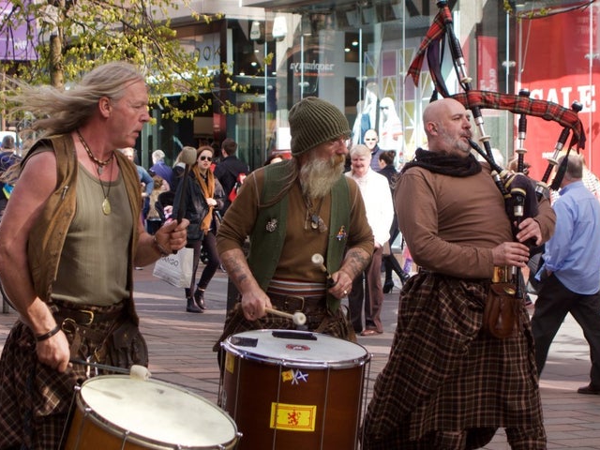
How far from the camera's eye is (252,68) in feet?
145

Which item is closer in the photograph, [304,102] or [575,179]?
[304,102]

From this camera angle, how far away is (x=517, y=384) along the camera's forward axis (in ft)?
31.2

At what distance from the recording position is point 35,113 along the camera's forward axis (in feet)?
25.6

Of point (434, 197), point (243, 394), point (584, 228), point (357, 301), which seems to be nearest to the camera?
point (243, 394)

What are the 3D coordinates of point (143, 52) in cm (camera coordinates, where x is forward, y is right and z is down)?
(2331, -171, -189)

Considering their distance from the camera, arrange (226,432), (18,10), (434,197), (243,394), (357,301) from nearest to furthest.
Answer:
(226,432) < (243,394) < (434,197) < (357,301) < (18,10)

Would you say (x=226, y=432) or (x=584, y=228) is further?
(x=584, y=228)

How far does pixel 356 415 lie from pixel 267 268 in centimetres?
112

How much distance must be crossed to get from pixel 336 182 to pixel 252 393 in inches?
61.8

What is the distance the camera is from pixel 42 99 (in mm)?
7423

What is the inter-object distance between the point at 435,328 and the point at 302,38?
29.1 m

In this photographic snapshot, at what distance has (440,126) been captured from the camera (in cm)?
974

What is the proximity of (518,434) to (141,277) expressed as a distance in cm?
2064

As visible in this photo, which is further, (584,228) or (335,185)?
(584,228)

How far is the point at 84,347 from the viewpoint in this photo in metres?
7.31

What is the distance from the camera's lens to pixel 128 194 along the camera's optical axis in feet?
24.9

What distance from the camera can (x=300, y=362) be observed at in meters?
7.81

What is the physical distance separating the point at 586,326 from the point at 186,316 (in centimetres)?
771

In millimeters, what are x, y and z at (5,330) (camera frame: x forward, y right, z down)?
(19327, -2679, 958)

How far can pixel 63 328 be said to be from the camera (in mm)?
7210

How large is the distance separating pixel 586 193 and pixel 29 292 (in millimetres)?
9153

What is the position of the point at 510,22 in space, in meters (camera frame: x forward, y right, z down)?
(30.29, 3.00, -2.88)
